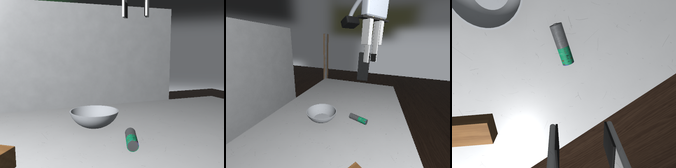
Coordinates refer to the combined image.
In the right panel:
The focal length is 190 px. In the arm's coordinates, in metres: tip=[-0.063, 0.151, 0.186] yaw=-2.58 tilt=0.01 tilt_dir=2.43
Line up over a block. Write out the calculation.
Block: pixel (473, 130)
Going straight down, the gripper lands at: (567, 55)
Offset right in the picture ≈ -0.187 m
Offset up in the picture ≈ -0.133 m
Picture right, in the arm's axes = (cos(yaw), sin(yaw)) = (cos(-2.58), sin(-2.58)) = (-0.846, -0.533)
Picture up, in the arm's axes = (-sin(yaw), cos(yaw)) = (0.533, -0.846)
Move = offset right * picture right + offset up * picture up = -0.187 * (-0.846, -0.533) + (-0.133) * (0.533, -0.846) = (0.087, 0.212) m
New position = tip + move = (-0.063, 0.151) + (0.087, 0.212) = (0.024, 0.363) m
Distance to move = sqrt(0.087^2 + 0.212^2) = 0.229 m
Lined up before moving (within 0.02 m)? 0.229 >= 0.02, so no
